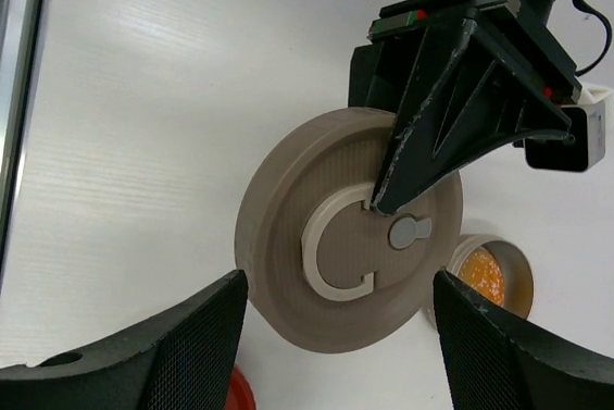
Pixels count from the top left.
tcp to the orange food at (485, 274) along the approach axis, how far
Use millimeters. 149
In this picture, the orange food at (485, 274) is left of the gripper or right? right
